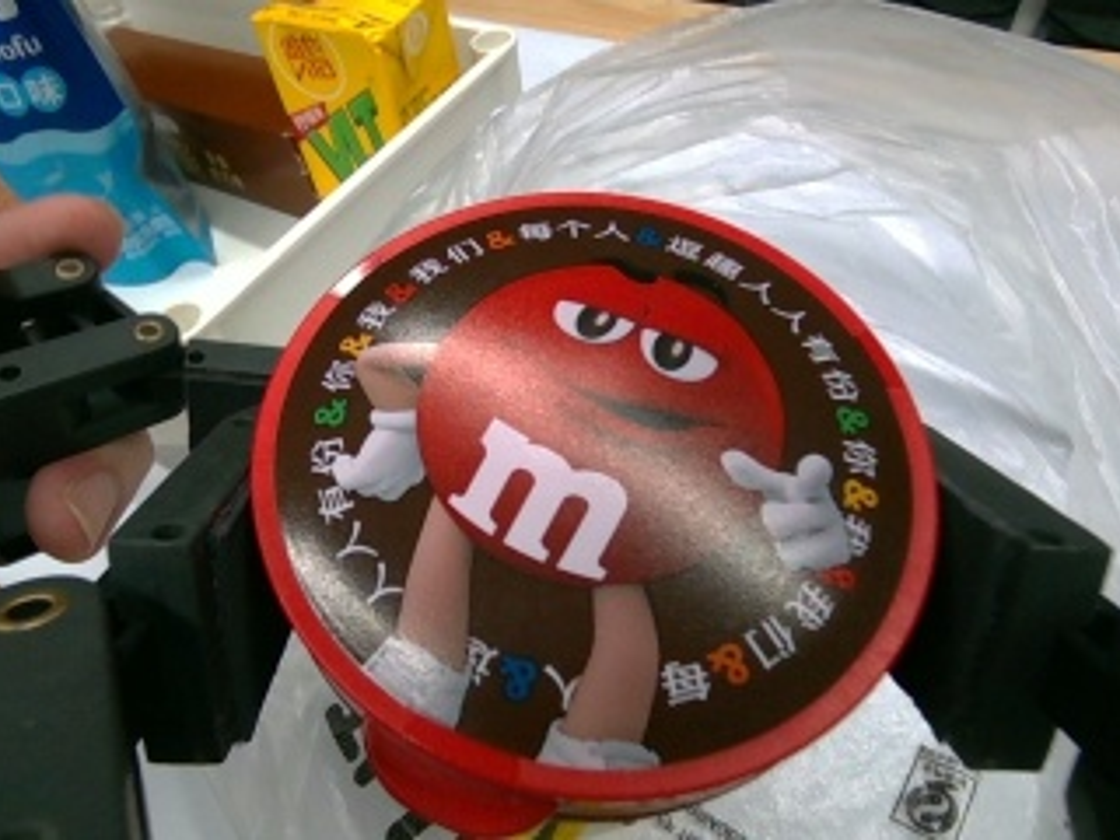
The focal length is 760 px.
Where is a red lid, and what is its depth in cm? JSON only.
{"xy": [596, 502], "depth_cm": 5.9}
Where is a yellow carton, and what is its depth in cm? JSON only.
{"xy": [362, 61], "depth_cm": 27.2}
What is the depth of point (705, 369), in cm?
6.5
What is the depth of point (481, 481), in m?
0.060
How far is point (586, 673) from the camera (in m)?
0.054
